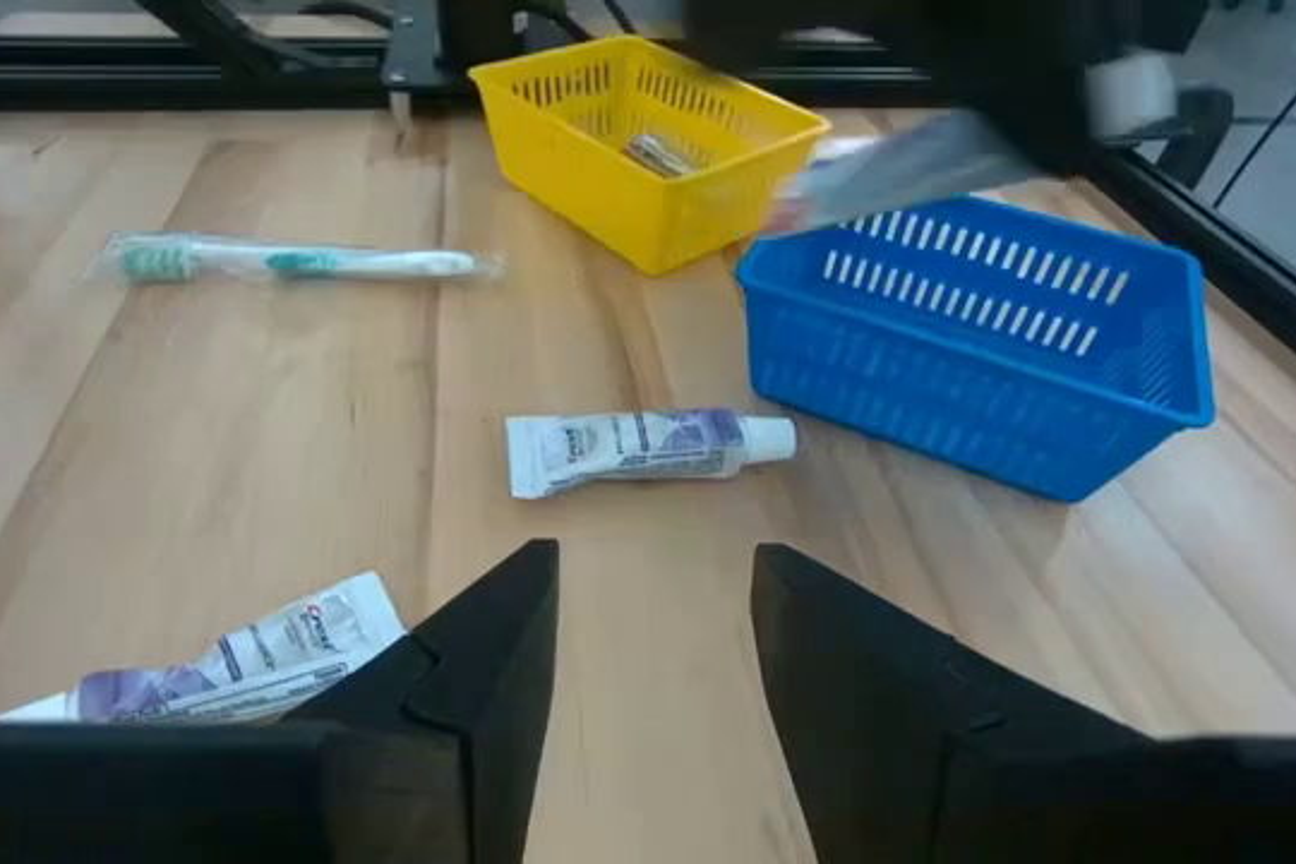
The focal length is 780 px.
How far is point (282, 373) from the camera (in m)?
0.307
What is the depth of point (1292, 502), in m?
0.284
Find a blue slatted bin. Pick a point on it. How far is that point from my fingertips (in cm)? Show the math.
Where the fingertips would meet: at (675, 567), depth ~ 10.9 cm
Blue slatted bin: at (901, 334), depth ~ 25.7 cm
Forward = object depth - fingertip depth = 25.7 - 10.9 = 14.8 cm
Right of the fingertips ~ 8.9 cm
Down from the fingertips ~ -5.1 cm
Total distance = sqrt(forward**2 + right**2 + down**2) = sqrt(14.8**2 + 8.9**2 + (-5.1)**2) = 18.0 cm
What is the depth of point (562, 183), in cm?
38.0
